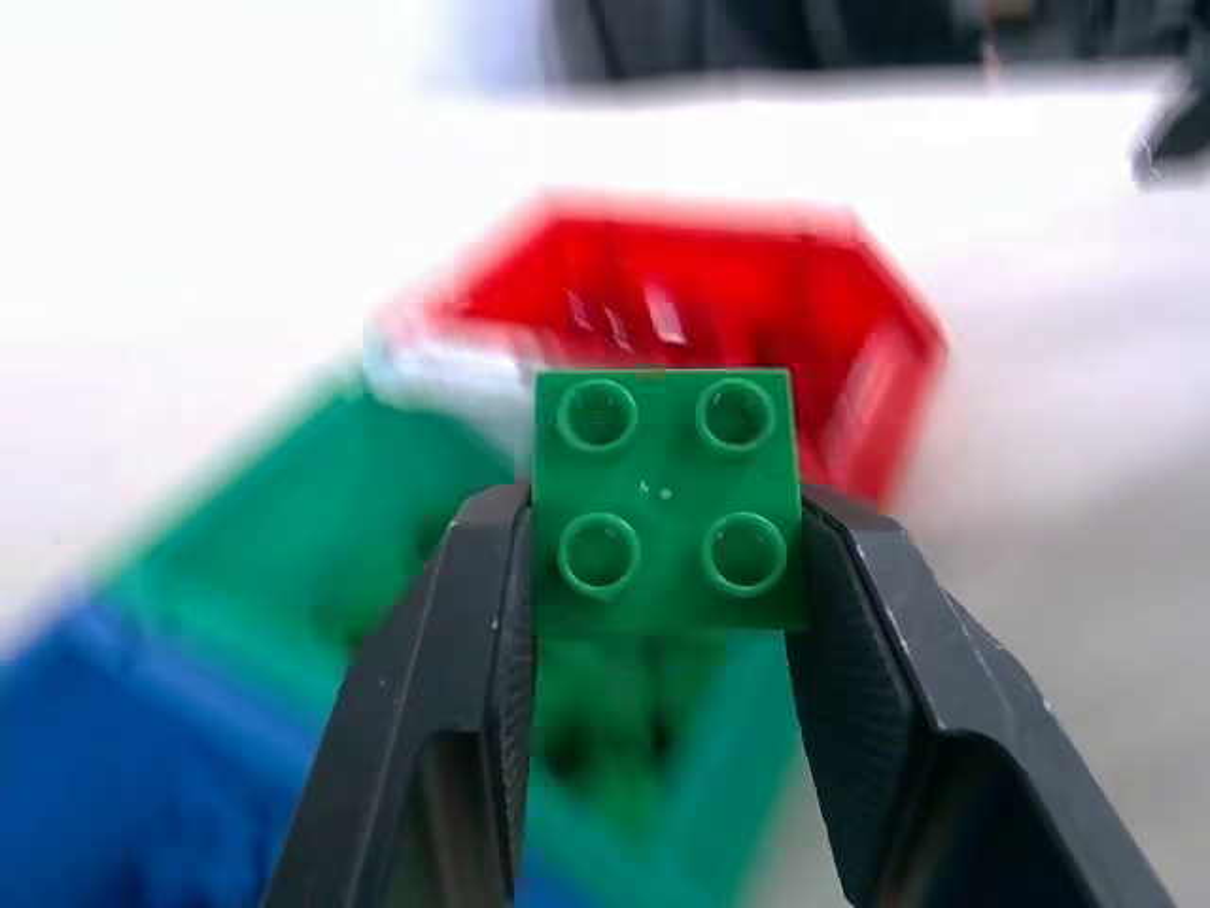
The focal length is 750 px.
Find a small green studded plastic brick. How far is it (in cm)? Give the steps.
Position in the image: (666, 471)
Endpoints: (534, 503), (798, 499)
Size in the image = √((798 - 534)² + (503 - 499)²) = 264 px
Physical size ≈ 3.0 cm
Distance = focal length × physical size / size in the image = 750 × 3.0 / 264 = 8.5 cm
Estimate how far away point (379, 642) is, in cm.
6.3
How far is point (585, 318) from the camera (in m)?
0.340
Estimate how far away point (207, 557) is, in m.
0.189
